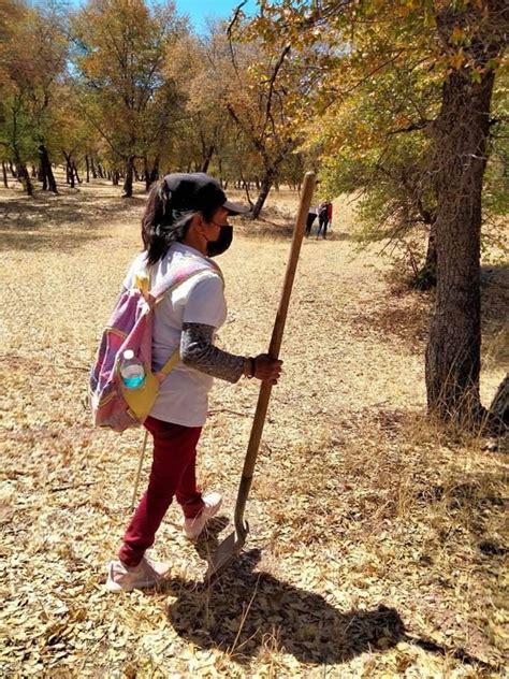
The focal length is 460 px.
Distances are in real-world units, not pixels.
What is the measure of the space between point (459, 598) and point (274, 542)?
110 cm

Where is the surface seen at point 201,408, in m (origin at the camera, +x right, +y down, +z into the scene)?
(-0.26, 0.34, 2.25)

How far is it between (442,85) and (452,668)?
4.63 m

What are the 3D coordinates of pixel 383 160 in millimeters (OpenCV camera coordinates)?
(2360, -3261, 8461)

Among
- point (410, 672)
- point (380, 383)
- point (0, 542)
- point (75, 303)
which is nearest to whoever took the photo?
point (410, 672)

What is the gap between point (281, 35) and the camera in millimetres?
3490

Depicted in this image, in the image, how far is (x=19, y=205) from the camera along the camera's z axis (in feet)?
78.1

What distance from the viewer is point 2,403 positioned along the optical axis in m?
4.80

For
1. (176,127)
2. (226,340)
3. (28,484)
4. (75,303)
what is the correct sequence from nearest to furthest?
1. (28,484)
2. (226,340)
3. (75,303)
4. (176,127)

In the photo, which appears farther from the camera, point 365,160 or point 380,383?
point 365,160

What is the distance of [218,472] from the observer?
3766mm

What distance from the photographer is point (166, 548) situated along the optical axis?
9.52 feet

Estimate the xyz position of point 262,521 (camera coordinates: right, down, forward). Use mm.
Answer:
(55, 1250, 3188)

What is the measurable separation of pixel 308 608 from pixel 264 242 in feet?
55.5

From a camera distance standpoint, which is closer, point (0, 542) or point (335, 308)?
point (0, 542)

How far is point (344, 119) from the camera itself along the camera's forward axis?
7.42 metres

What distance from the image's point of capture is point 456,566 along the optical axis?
279 centimetres

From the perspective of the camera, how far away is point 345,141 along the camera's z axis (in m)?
5.21

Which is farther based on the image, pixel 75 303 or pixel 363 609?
pixel 75 303

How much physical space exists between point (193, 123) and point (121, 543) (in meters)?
27.1

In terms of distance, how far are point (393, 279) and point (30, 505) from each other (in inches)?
397

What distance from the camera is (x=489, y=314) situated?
9516 mm

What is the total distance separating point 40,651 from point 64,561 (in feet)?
1.91
